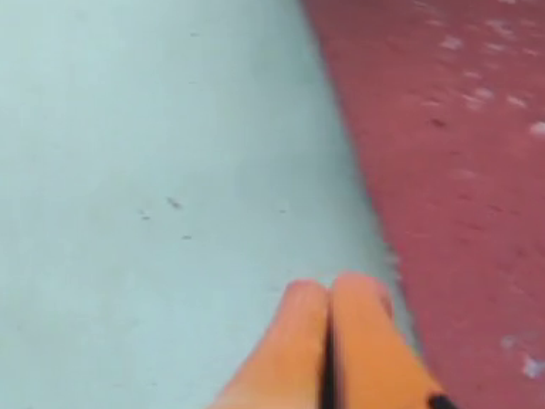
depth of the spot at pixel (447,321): 17.0 centimetres.
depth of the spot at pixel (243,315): 23.6 centimetres.
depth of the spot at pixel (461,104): 17.1 centimetres.
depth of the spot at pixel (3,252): 26.0 centimetres.
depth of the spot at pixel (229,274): 23.8 centimetres.
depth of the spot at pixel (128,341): 24.6 centimetres.
